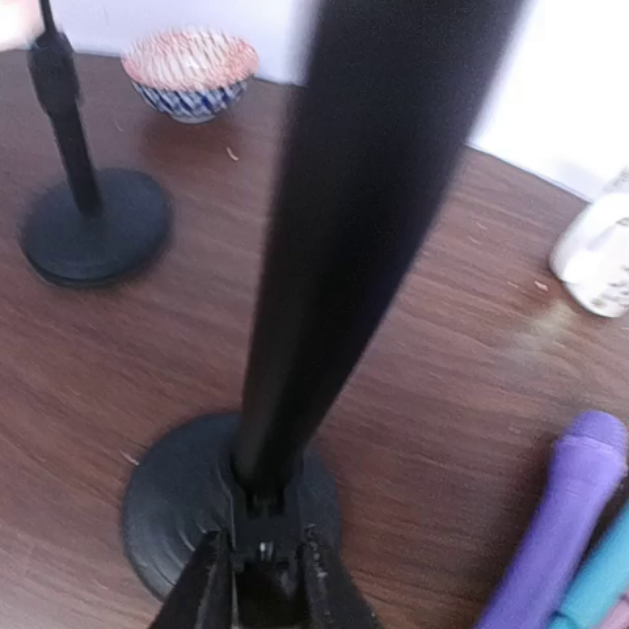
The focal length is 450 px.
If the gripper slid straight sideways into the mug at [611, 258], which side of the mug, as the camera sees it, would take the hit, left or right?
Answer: left
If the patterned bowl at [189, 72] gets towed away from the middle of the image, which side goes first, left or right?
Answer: left
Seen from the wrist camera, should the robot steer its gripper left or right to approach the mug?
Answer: right
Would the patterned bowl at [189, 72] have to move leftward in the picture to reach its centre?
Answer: no
